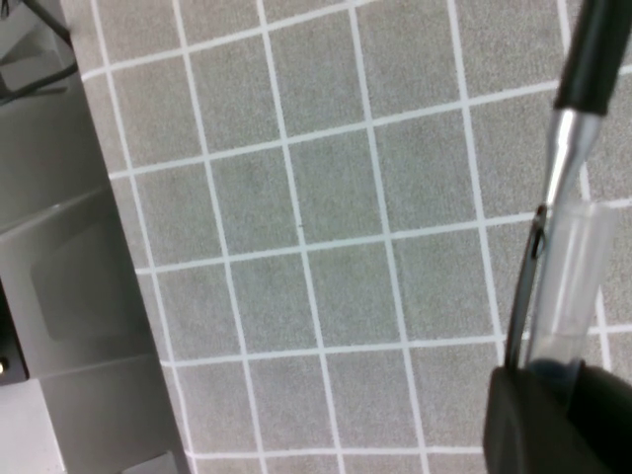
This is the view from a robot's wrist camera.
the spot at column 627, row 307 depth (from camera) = 231mm.
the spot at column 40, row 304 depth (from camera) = 358mm.
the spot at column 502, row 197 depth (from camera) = 239mm.
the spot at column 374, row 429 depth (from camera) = 271mm.
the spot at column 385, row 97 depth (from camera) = 247mm.
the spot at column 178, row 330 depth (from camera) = 296mm.
